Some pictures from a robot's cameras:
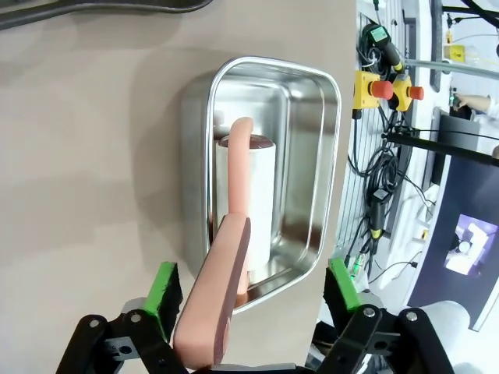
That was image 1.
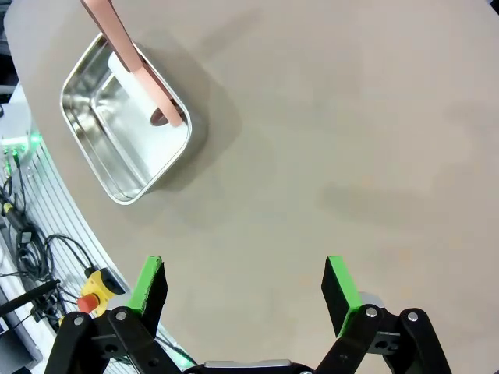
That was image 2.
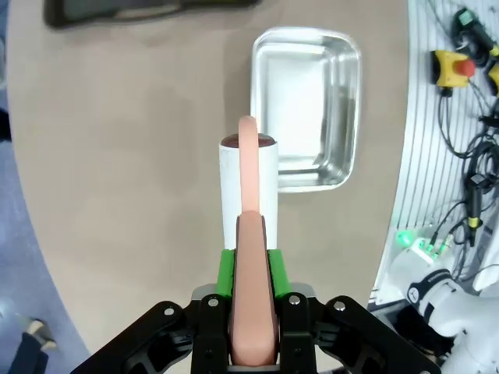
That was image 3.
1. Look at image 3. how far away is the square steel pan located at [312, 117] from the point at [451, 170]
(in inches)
Approx. 19.4 in.
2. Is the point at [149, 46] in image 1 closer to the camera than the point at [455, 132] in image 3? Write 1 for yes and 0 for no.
1
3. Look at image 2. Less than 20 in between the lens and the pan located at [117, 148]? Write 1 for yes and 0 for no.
1
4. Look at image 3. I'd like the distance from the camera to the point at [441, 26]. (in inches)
Approx. 18.1 in.
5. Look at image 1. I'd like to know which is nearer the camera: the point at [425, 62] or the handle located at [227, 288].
The handle located at [227, 288].
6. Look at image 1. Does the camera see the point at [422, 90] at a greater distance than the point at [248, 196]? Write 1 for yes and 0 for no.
1
